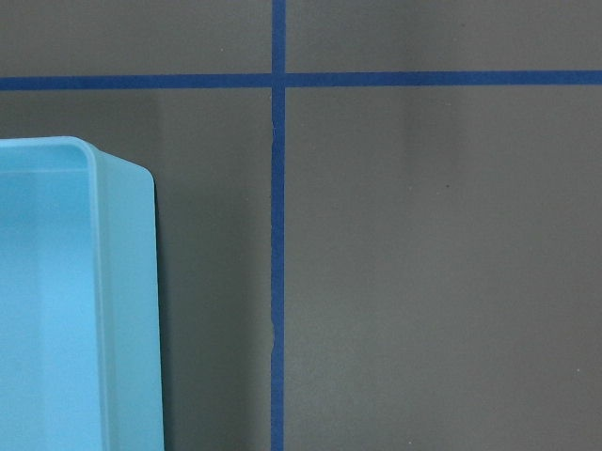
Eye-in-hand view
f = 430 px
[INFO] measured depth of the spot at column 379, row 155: 33.0 centimeters
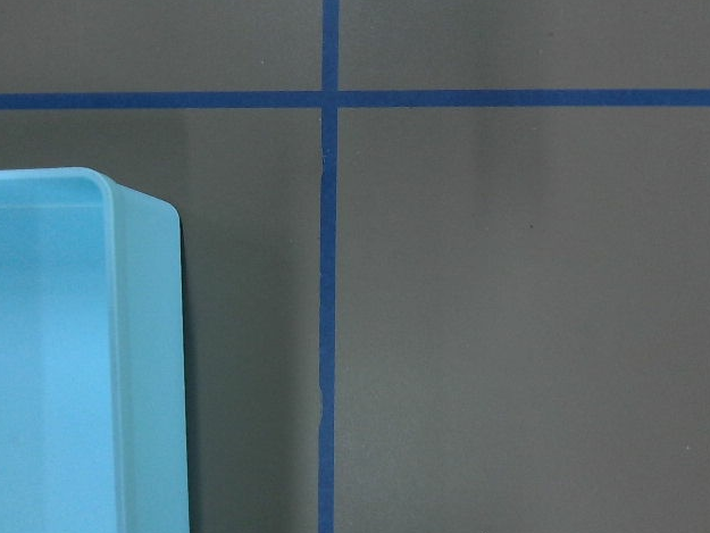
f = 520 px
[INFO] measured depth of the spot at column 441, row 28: 32.8 centimeters
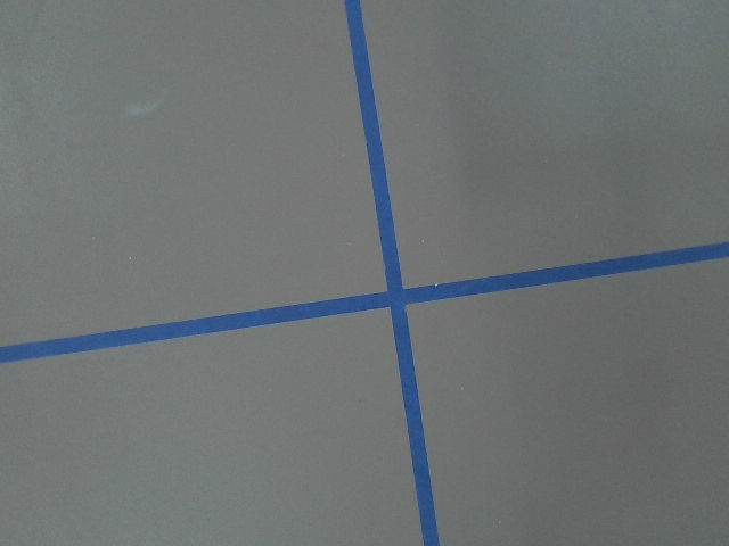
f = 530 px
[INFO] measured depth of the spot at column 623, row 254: 35.5 centimeters
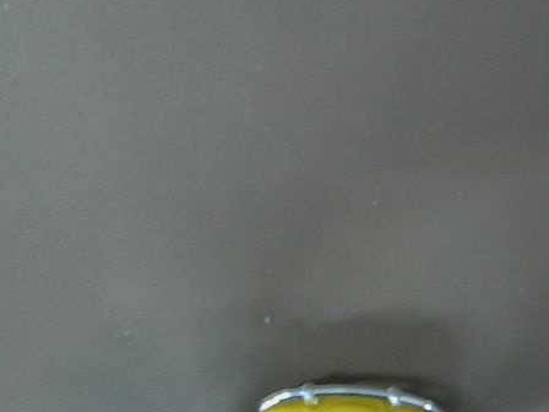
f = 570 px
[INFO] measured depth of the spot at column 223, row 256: 13.6 centimeters
